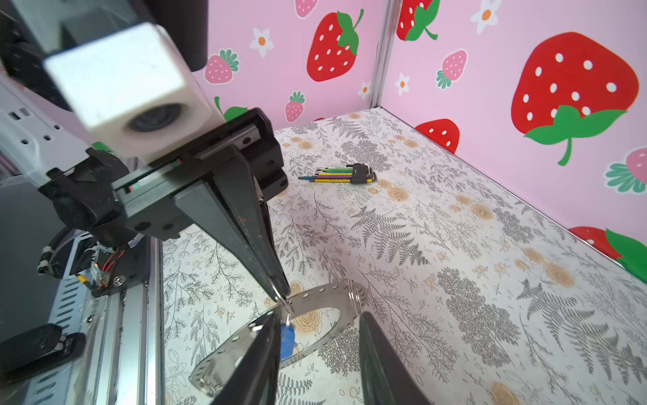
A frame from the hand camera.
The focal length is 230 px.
Relative to the gripper, the black holder at (359, 175) is on the right.
Along the tool axis, the black holder at (359, 175) sits beyond the tool tip by 0.419 m.
